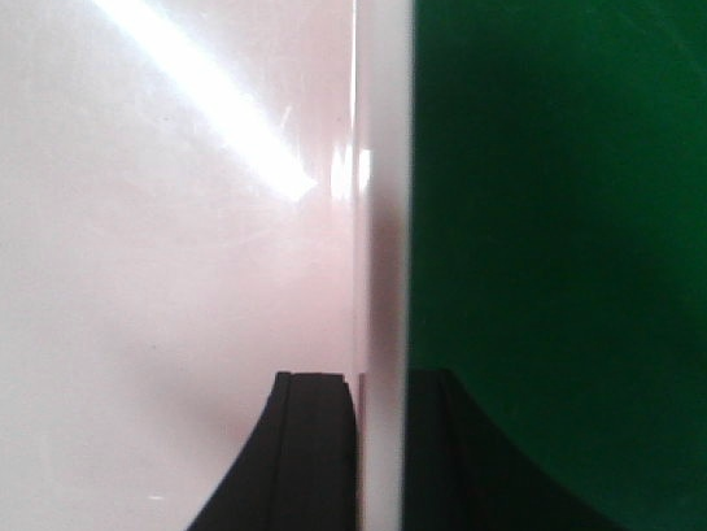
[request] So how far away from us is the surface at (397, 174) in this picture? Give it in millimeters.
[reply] Approx. 211 millimeters.
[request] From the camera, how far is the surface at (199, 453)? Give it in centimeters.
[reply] Approx. 20.7 centimeters.
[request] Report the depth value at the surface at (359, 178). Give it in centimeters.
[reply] Approx. 20.3 centimeters.
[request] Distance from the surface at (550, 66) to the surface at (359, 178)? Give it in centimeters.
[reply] Approx. 11.4 centimeters.
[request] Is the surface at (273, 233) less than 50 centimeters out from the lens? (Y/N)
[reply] Y.
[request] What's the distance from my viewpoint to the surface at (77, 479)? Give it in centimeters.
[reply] Approx. 20.5 centimeters.
